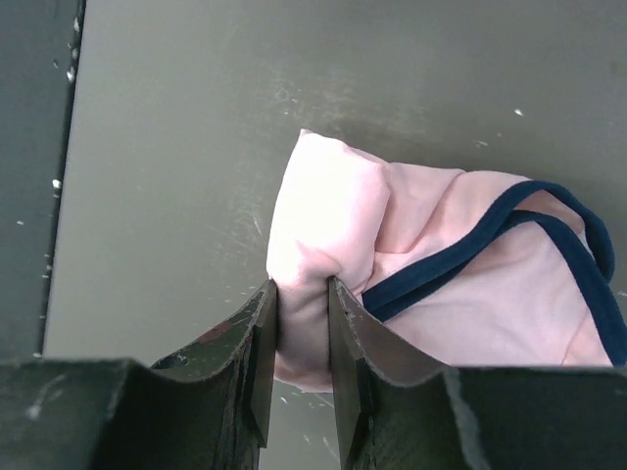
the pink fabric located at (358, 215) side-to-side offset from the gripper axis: 1.9 cm to the right
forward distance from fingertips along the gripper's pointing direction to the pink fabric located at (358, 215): 0.9 cm
